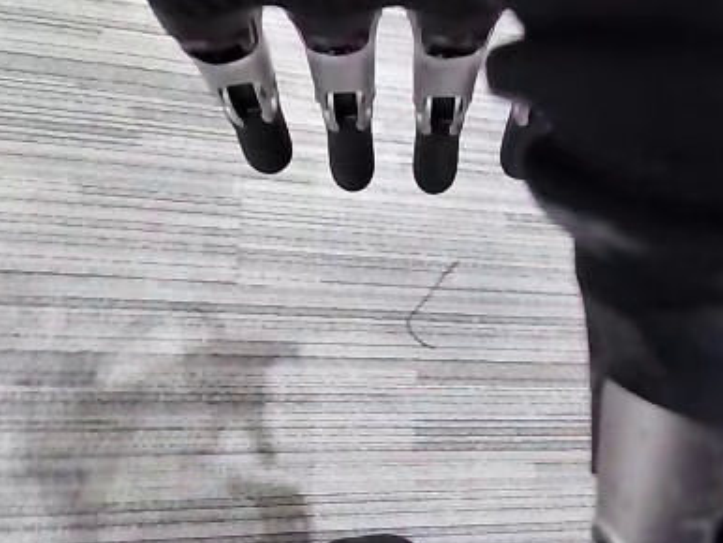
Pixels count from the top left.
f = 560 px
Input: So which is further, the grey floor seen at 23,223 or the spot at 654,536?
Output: grey floor seen at 23,223
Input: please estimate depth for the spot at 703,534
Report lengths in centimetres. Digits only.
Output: 7.5
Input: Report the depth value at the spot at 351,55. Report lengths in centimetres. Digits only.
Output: 14.3
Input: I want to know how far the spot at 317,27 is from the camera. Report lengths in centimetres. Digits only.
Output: 12.4
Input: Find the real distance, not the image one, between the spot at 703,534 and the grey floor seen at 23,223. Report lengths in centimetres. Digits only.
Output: 63.3
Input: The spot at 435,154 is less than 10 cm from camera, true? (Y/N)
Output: N.
